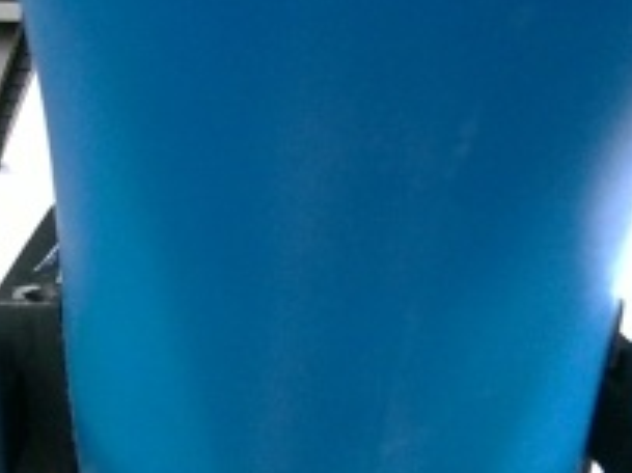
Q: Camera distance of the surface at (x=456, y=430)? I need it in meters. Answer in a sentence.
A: The camera sees the surface at (x=456, y=430) at a depth of 0.065 meters.
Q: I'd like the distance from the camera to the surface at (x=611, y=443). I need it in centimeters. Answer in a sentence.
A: Measured from the camera, the surface at (x=611, y=443) is 8.4 centimeters away.
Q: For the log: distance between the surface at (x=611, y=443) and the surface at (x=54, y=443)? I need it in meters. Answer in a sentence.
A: distance from the surface at (x=611, y=443) to the surface at (x=54, y=443) is roughly 0.065 meters
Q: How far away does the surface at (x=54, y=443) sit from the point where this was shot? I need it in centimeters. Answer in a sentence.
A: Measured from the camera, the surface at (x=54, y=443) is 8.1 centimeters away.
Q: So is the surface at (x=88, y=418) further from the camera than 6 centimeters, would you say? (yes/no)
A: Yes.
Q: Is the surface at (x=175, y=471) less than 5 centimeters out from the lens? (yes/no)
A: No.
